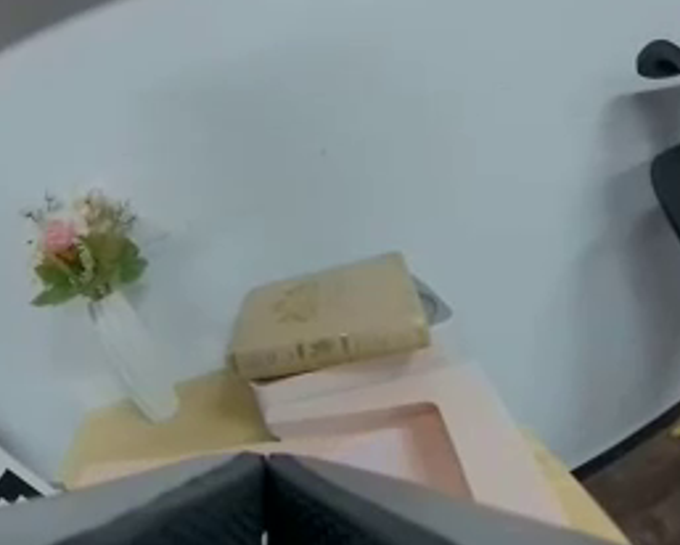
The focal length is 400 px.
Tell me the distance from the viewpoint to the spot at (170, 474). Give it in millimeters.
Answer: About 89 mm from the camera.
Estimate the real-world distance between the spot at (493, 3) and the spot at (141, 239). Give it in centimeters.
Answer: My estimate is 68.2 cm.
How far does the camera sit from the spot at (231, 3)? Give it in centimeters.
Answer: The camera is 48.0 cm from the spot at (231, 3).
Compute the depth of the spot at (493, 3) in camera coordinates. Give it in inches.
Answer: Somewhere near 22.6 in.
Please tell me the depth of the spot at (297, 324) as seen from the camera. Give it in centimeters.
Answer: Close to 45.8 cm.
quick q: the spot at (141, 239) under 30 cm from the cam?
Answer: No
